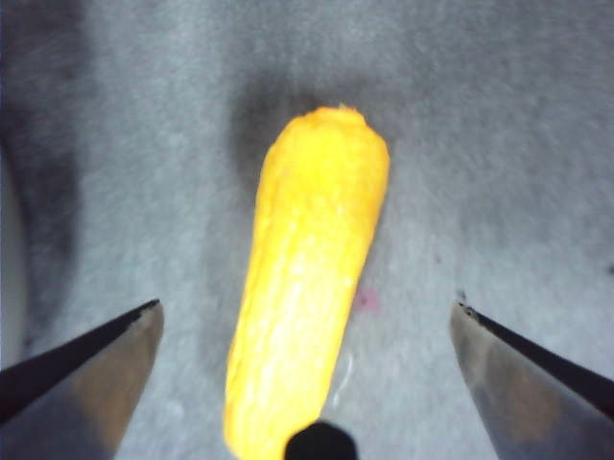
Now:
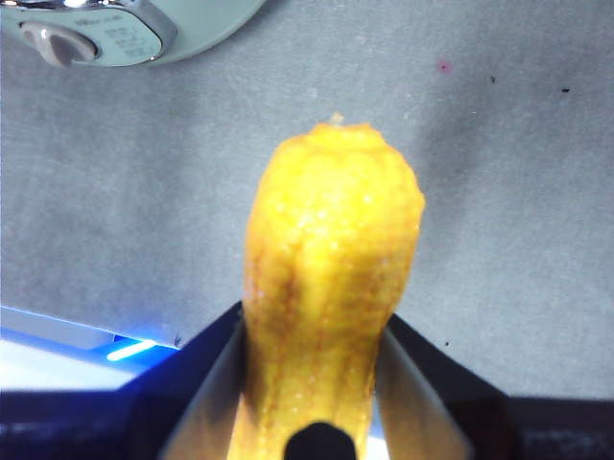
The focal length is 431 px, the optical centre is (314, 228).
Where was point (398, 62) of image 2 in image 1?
hidden
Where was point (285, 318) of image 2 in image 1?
moved
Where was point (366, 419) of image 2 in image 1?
moved
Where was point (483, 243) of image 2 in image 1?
out of view
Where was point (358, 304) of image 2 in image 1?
moved
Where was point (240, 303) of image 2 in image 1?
on the gripper
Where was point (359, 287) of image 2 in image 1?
moved
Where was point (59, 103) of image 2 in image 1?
out of view
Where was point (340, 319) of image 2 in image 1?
moved
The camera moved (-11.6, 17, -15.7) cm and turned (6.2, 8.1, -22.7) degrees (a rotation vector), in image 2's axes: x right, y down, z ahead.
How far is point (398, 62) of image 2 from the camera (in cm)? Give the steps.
Match in image 1: hidden, so can't triangulate
Depth by eye ≈ 32.8 cm
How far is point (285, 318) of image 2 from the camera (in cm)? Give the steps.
Match in image 1: it moved, so can't triangulate
Depth by eye ≈ 10.1 cm
